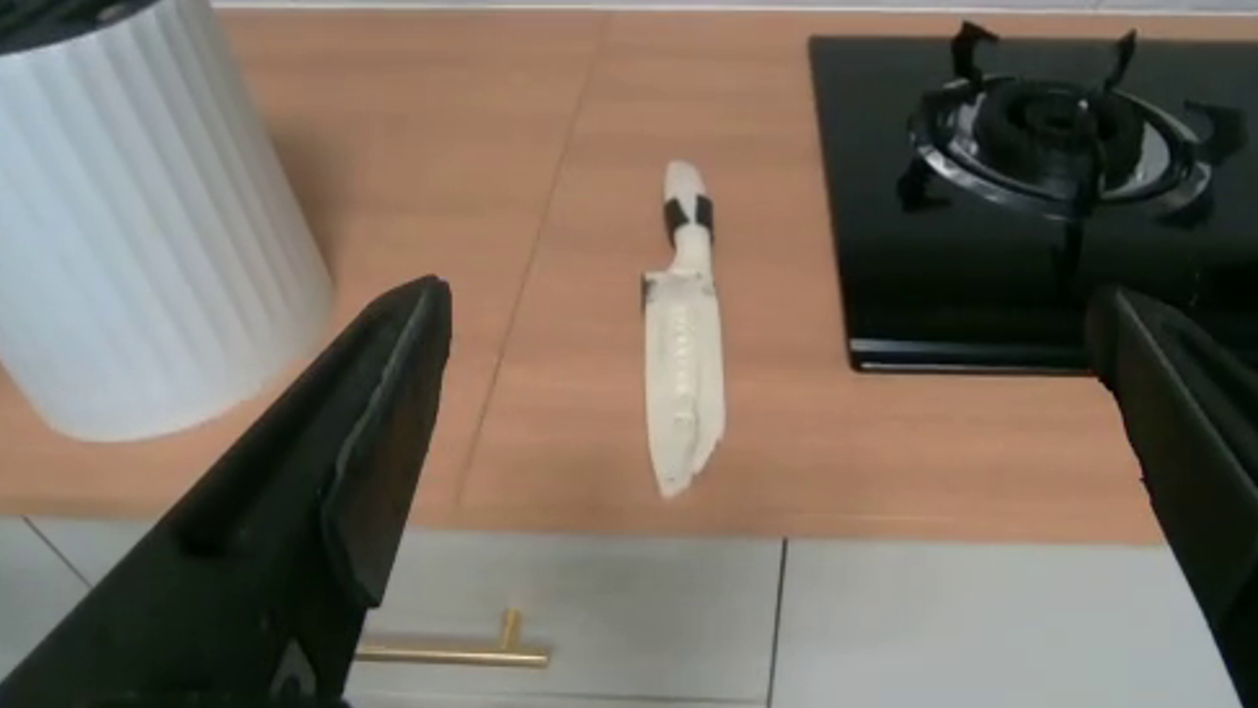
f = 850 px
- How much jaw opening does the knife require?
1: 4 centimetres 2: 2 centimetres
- 1
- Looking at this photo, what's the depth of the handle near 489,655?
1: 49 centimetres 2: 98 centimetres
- 1
